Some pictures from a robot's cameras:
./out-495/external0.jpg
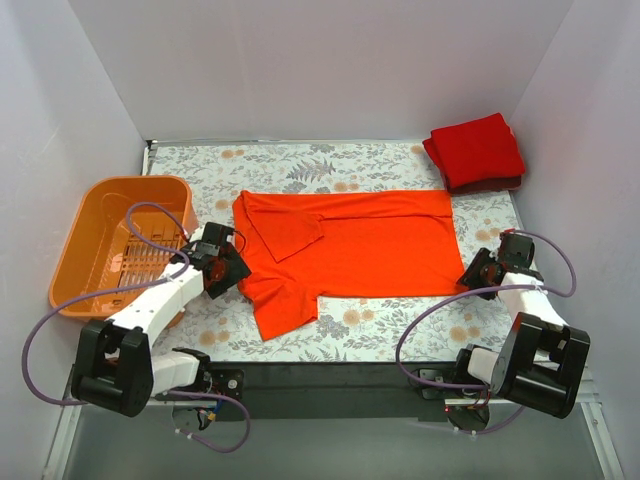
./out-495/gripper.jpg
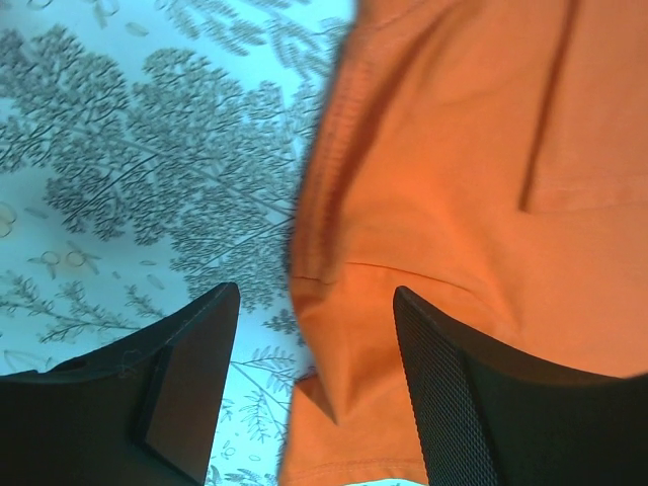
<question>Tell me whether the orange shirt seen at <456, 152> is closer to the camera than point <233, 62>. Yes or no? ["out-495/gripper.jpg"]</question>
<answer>no</answer>
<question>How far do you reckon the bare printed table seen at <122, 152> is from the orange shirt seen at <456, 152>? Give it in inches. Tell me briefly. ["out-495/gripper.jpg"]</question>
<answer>I get 5.6 inches.</answer>
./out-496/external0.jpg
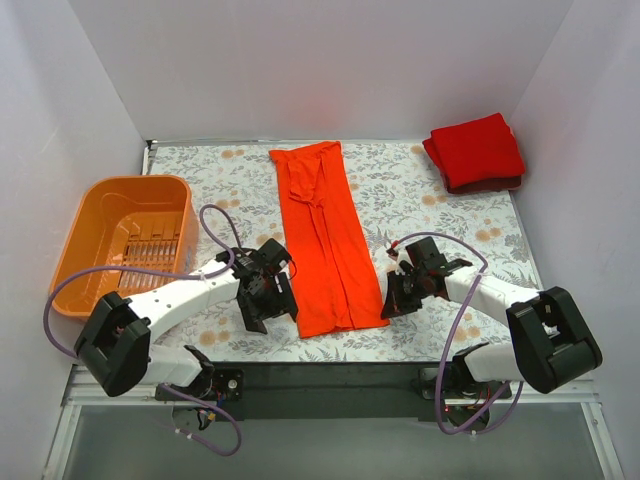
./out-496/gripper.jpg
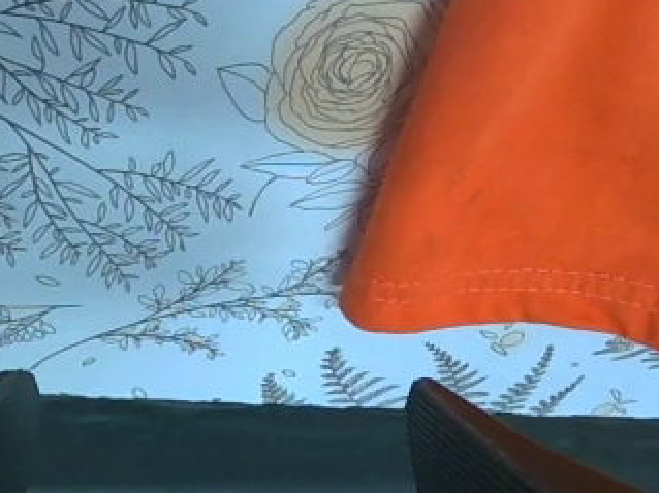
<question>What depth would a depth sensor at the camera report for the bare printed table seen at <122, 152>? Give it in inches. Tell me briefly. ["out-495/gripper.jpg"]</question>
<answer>6.0 inches from the camera.</answer>
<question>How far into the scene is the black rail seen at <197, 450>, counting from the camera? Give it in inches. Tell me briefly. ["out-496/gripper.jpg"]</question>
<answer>It's 9.9 inches away.</answer>
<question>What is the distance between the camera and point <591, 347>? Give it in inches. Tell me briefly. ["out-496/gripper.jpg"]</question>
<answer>It's about 10.4 inches away.</answer>
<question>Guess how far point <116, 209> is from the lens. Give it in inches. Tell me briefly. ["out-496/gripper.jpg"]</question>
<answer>It's about 6.7 inches away.</answer>
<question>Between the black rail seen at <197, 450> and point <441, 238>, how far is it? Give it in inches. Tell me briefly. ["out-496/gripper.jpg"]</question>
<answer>Around 4.4 inches, point to point.</answer>
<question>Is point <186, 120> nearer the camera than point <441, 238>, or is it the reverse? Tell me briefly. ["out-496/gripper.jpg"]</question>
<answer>point <186, 120></answer>
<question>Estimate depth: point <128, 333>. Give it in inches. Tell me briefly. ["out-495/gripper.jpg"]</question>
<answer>Around 7.2 inches.</answer>
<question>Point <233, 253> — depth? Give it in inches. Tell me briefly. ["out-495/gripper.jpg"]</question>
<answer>Approximately 7.0 inches.</answer>
